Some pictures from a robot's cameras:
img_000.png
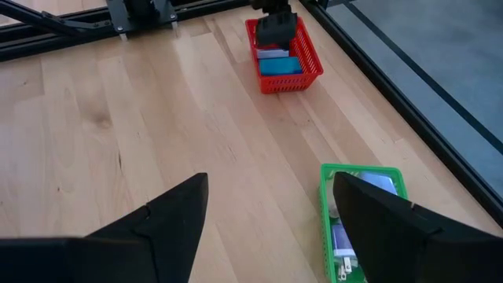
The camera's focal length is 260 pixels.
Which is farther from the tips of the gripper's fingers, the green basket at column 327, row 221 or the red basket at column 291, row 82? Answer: the red basket
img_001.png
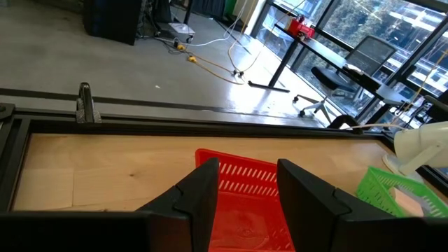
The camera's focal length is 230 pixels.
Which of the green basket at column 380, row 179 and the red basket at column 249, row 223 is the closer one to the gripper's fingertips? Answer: the red basket
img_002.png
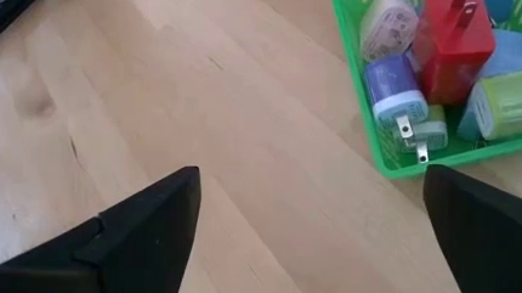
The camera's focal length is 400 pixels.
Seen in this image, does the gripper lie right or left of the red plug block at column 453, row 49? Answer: left
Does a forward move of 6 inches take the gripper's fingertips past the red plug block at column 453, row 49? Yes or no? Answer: yes
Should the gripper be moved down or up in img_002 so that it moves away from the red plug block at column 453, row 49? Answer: down
